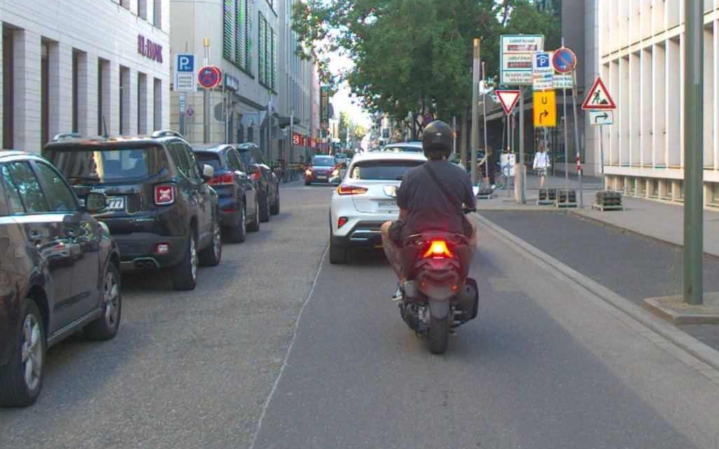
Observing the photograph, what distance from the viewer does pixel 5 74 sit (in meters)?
21.5

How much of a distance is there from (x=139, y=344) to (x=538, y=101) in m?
21.3

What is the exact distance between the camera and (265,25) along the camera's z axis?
242ft

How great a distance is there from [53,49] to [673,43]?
1440cm

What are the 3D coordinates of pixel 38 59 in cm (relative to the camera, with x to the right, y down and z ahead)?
(-625, -307, 2241)

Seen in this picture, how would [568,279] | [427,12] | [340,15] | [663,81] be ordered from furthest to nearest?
[340,15] > [427,12] > [663,81] > [568,279]

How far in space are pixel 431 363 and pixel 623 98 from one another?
25.3 metres

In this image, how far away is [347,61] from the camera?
171 ft

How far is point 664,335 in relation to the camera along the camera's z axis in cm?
970

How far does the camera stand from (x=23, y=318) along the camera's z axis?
674 cm

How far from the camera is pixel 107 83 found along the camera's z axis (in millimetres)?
28917

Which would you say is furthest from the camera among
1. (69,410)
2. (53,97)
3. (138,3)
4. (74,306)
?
(138,3)

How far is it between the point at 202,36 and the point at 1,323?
1718 inches

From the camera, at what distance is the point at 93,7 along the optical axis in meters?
26.8

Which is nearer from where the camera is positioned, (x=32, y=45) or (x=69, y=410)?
(x=69, y=410)

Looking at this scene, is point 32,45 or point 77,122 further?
point 77,122

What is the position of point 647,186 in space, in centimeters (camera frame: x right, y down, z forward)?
(774, -98, 3009)

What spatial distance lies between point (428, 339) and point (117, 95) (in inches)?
870

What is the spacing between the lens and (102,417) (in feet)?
22.6

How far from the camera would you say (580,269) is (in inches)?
587

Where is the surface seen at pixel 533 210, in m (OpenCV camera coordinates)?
(4.24, -0.31, 27.55)

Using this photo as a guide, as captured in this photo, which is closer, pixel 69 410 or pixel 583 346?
pixel 69 410

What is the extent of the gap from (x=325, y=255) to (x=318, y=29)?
39266 millimetres
